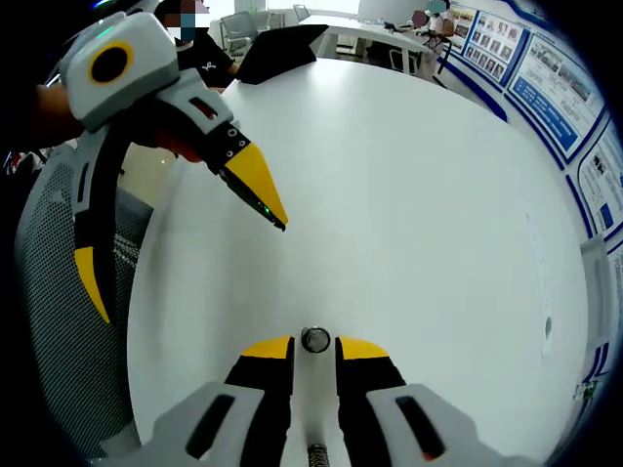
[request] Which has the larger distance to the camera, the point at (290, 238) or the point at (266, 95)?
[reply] the point at (266, 95)
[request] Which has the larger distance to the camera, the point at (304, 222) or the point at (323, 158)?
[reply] the point at (323, 158)
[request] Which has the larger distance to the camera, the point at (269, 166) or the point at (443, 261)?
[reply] the point at (269, 166)
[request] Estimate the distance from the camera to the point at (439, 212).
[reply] around 20.4 centimetres
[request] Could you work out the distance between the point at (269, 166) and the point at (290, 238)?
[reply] around 9.2 centimetres
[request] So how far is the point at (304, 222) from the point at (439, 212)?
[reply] around 15.5 centimetres
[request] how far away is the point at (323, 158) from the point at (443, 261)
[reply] around 17.2 centimetres
